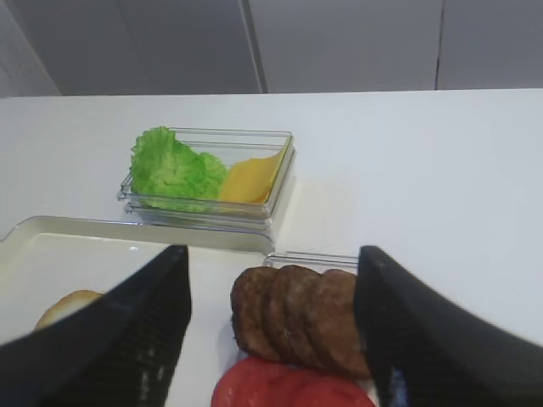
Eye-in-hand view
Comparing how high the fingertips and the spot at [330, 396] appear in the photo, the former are higher.
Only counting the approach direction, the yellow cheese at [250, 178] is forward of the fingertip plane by 39 cm.
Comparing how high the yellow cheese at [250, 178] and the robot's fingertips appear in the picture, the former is higher.
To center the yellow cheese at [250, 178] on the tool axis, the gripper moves 3 cm to the left and 11 cm down.
